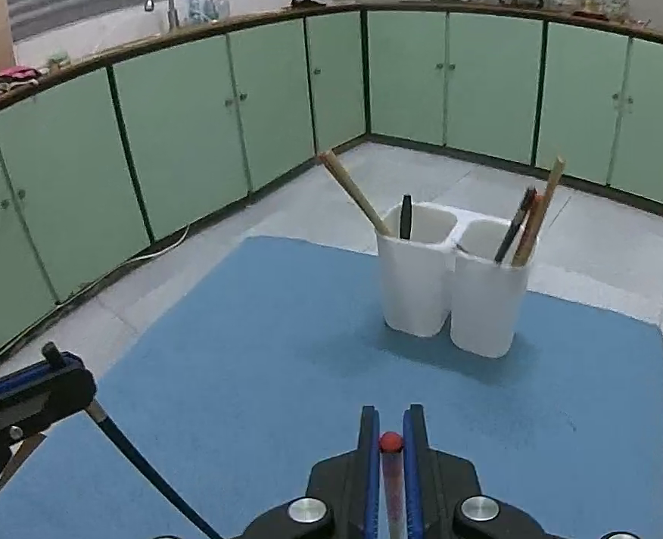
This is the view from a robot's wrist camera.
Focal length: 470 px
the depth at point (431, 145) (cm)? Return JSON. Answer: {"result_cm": 230.5}
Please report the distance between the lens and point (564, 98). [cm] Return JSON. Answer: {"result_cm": 171.7}
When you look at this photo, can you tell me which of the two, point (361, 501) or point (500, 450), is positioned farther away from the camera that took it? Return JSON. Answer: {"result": "point (500, 450)"}
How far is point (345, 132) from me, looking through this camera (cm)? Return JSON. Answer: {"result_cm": 236.5}
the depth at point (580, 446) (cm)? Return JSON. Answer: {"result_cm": 34.6}
